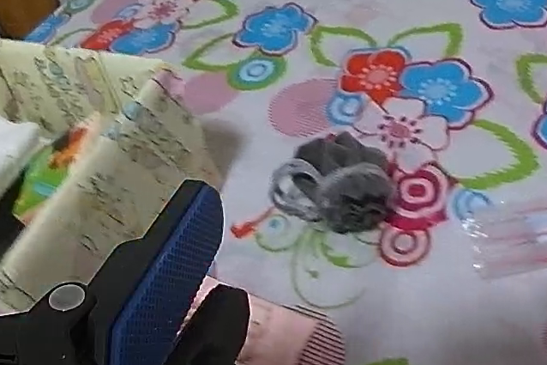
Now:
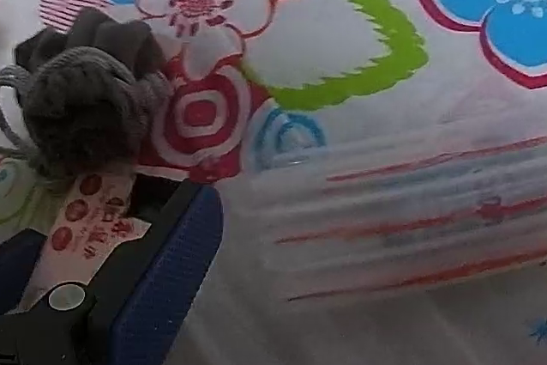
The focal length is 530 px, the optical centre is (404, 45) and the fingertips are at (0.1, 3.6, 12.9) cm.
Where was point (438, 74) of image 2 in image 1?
[545, 173]
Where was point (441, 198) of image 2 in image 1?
out of view
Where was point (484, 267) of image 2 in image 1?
out of view
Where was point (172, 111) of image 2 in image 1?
[399, 189]
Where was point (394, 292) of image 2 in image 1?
[536, 263]
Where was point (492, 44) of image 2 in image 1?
out of view
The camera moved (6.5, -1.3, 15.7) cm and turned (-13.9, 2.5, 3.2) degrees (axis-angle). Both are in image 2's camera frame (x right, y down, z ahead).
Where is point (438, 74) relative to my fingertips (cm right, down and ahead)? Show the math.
Match in image 1: (545, 173)
Lens distortion: too large to triangulate
Estimated depth ≈ 17.0 cm
Right of the camera = (x - centre x) × depth / focal length = (438 - 404) × 17.0 / 530 = 1.1 cm
Down from the camera = (y - centre y) × depth / focal length = (74 - 45) × 17.0 / 530 = 0.9 cm
From the fingertips = (right, down, depth) - fingertips = (1.1, 0.9, 17.0) - (0.1, 3.6, 12.9) = (1.0, -2.7, 4.1) cm
Is that point where the fingertips would close? no
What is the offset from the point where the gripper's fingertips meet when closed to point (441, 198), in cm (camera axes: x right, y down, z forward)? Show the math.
Match in image 1: out of view, so can't triangulate
Estimated depth ≈ 14.1 cm
Right of the camera = (x - centre x) × depth / focal length = (441 - 404) × 14.1 / 530 = 1.0 cm
Down from the camera = (y - centre y) × depth / focal length = (198 - 45) × 14.1 / 530 = 4.1 cm
From the fingertips = (right, down, depth) - fingertips = (1.0, 4.1, 14.1) - (0.1, 3.6, 12.9) = (0.9, 0.5, 1.2) cm
Is that point where the fingertips would close? maybe
